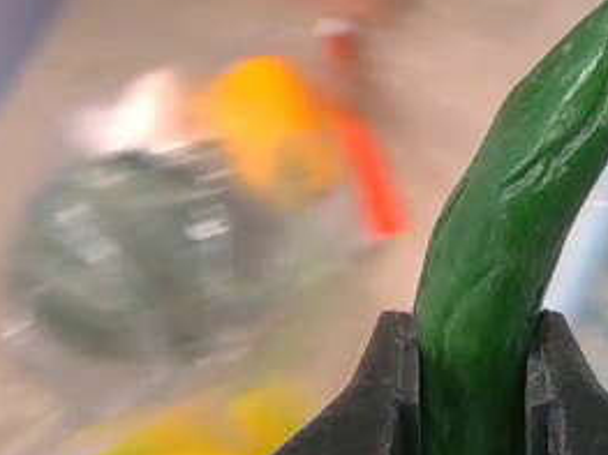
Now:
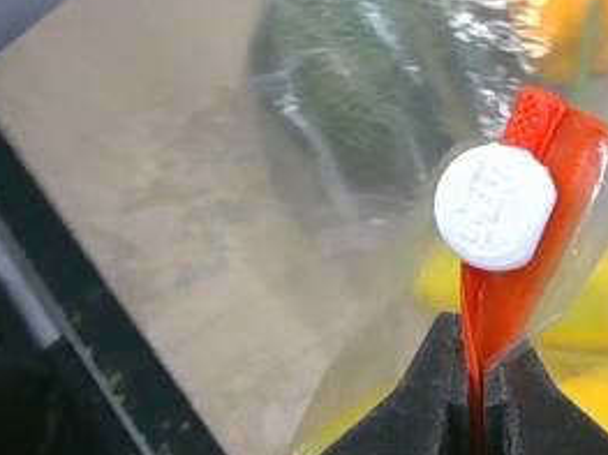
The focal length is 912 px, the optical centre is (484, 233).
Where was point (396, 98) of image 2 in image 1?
[126, 298]
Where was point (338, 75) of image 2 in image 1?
[74, 298]
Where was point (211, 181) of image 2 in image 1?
[53, 401]
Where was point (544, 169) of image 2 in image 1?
moved
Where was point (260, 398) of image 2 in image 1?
out of view
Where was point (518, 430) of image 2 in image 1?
on the gripper
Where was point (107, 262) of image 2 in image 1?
out of view
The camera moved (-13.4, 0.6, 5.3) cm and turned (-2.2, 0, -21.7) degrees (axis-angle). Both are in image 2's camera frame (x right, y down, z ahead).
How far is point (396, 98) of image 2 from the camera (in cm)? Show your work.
Same point in image 1: (126, 298)
Lens distortion: small
With the camera's turn undone = (126, 298) rotated by (2.2, 0, 21.7) degrees = (134, 127)
Parallax in x = 134 - 396 = -262 px
Pixels from centre = 134 - 484 = -350 px
Depth = (focal length * move right - pixels from centre * move ahead) / parallax = (912 * (-13.4) - (-350) * 5.3) / (-262) = (-12220.8 - (-1855)) / (-262) = -10365.8 / (-262) = 39.6 cm
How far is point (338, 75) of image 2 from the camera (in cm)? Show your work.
Same point in image 1: (74, 298)
Lens distortion: small
With the camera's turn undone = (74, 298) rotated by (2.2, 0, 21.7) degrees = (85, 107)
Parallax in x = 85 - 338 = -253 px
Pixels from centre = 85 - 484 = -399 px
Depth = (focal length * move right - pixels from centre * move ahead) / parallax = (912 * (-13.4) - (-399) * 5.3) / (-253) = (-12220.8 - (-2114.7)) / (-253) = -10106.1 / (-253) = 39.9 cm
